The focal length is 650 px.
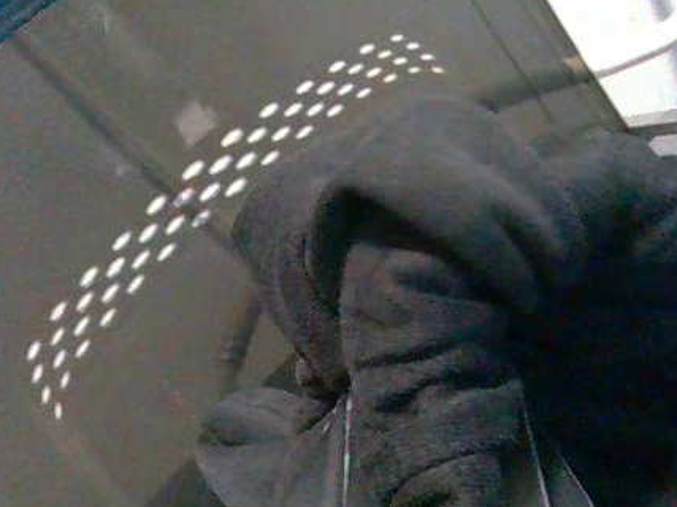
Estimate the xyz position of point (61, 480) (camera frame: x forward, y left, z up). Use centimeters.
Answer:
(29.1, 12.9, -10.5)

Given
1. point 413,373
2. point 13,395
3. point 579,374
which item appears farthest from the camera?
point 13,395

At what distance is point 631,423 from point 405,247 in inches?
2.30

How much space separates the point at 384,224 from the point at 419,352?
0.015 m

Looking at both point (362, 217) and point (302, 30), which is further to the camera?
point (302, 30)

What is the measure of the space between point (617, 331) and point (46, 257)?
25.7cm

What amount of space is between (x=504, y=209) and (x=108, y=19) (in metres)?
0.267

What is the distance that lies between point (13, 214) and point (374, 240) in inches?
9.83

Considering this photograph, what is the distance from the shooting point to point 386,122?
8.0 cm

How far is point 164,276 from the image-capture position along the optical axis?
0.305 meters

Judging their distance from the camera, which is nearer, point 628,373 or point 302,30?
point 628,373

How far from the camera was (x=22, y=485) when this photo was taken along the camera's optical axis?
28.5 cm

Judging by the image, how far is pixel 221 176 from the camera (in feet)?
1.025

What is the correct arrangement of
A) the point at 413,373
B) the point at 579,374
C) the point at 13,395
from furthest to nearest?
the point at 13,395 → the point at 579,374 → the point at 413,373

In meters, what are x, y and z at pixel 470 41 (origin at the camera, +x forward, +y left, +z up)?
(0.363, -0.073, 0.117)

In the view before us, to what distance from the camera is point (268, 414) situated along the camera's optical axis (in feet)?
0.406

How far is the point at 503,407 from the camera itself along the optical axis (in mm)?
68

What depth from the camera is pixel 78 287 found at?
0.290 metres

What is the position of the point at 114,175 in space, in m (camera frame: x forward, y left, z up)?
(0.293, 0.101, 0.035)

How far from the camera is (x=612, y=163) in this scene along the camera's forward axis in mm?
79

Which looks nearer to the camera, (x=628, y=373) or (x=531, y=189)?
(x=531, y=189)

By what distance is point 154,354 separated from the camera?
0.307 metres

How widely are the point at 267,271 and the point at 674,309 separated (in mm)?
58
